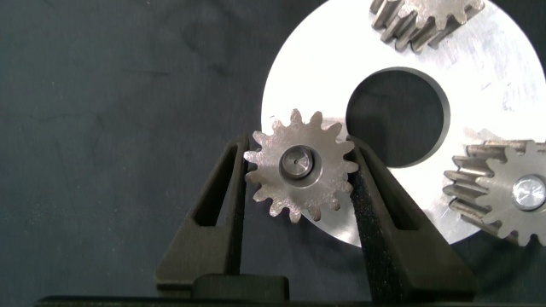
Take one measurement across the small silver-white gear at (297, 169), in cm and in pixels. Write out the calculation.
Actual span: about 3.9 cm
Opposite edges: (255, 193), (347, 141)
Span in pixels = sqrt((347 - 255)^2 + (193 - 141)^2) = 106 px
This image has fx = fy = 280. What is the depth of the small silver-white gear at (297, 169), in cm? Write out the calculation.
Depth = focal length * actual span / span in pixels = 280 * 3.9 / 106 = 10.3 cm
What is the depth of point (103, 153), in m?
0.17
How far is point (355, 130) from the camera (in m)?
0.14
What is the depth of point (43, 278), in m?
0.17
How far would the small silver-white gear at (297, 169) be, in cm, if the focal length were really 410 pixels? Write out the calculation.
Depth = focal length * actual span / span in pixels = 410 * 3.9 / 106 = 15.1 cm
